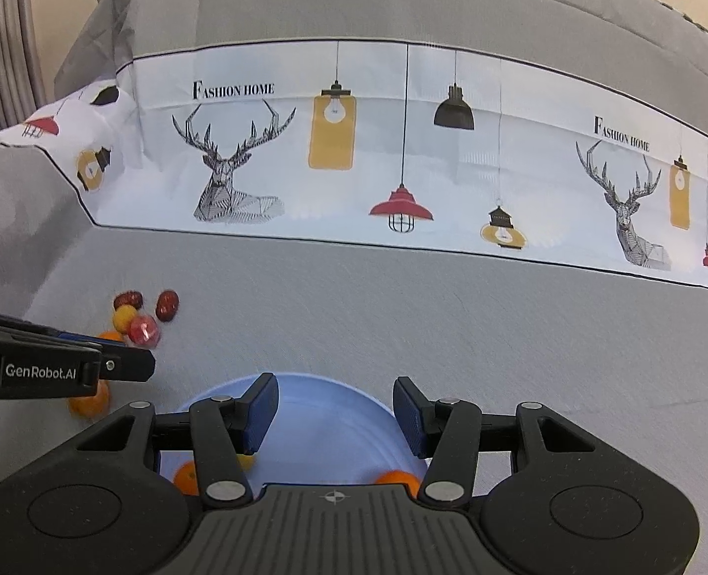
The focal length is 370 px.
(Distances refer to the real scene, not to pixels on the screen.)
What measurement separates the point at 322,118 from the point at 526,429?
0.494 meters

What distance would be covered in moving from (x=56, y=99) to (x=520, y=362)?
93.4 cm

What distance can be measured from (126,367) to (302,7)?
520mm

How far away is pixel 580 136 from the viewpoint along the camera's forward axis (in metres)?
0.457

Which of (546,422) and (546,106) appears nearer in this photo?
(546,422)

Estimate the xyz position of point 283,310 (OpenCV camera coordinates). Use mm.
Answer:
(-68, 22, 354)

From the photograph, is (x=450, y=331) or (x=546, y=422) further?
(x=450, y=331)

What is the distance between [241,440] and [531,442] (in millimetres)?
74

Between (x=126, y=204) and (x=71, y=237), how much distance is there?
104mm

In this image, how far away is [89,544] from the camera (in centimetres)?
3.3

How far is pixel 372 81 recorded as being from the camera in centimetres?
46.2

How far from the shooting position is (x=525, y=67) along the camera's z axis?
43.3 cm

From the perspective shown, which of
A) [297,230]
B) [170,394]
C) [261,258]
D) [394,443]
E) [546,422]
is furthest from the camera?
[297,230]

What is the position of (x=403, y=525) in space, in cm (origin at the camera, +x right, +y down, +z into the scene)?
(0.8, 3.8, 5.0)

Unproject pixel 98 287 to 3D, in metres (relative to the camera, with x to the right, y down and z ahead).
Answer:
(-0.295, -0.002, 0.359)

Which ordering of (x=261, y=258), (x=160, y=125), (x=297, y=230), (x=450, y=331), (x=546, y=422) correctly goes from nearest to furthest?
(x=546, y=422)
(x=450, y=331)
(x=261, y=258)
(x=297, y=230)
(x=160, y=125)

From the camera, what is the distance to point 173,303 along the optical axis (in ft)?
1.101

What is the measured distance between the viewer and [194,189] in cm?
48.9

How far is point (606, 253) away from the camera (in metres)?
0.446

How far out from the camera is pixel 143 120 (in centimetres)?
48.3

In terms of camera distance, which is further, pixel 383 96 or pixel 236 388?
pixel 383 96

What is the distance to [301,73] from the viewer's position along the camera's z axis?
46.5cm

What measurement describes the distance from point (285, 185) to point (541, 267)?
35.1 cm
